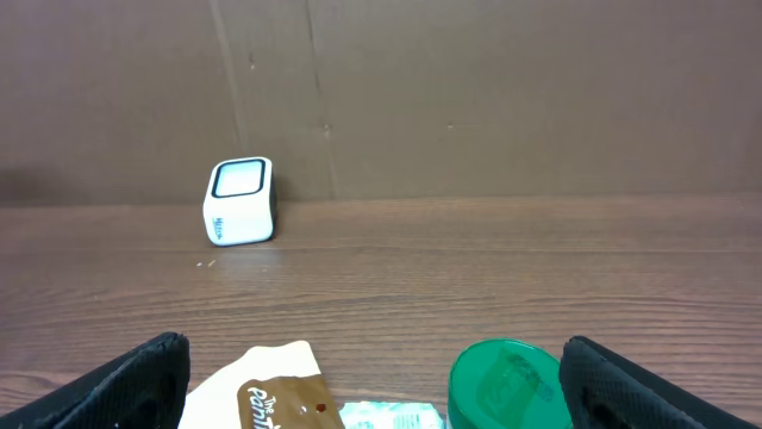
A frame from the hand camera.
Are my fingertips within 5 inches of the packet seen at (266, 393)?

No

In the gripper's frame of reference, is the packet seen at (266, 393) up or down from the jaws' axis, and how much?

Down 6.1 inches

